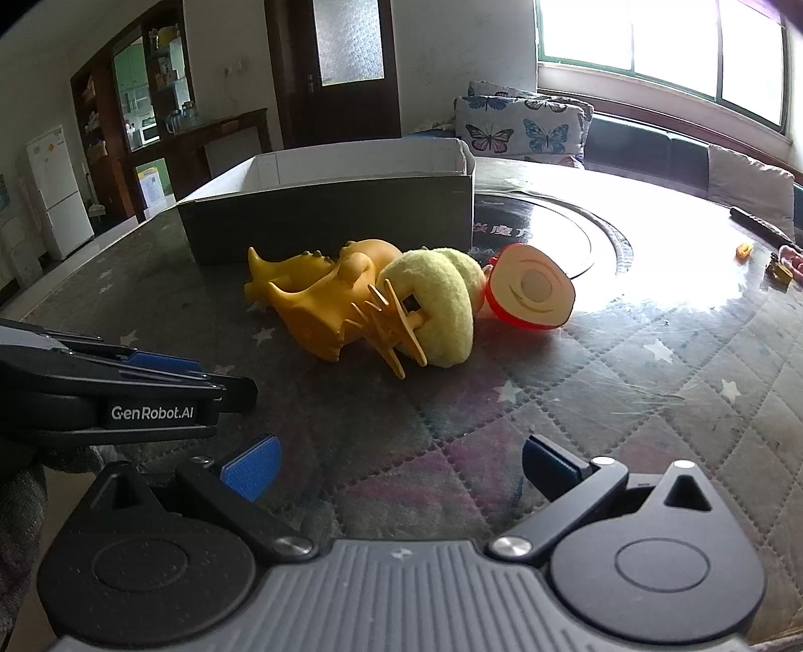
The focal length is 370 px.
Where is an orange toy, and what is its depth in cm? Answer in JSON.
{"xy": [313, 313], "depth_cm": 19.3}
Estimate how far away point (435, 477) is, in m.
0.16
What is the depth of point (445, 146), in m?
0.43
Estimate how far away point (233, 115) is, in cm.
194.4
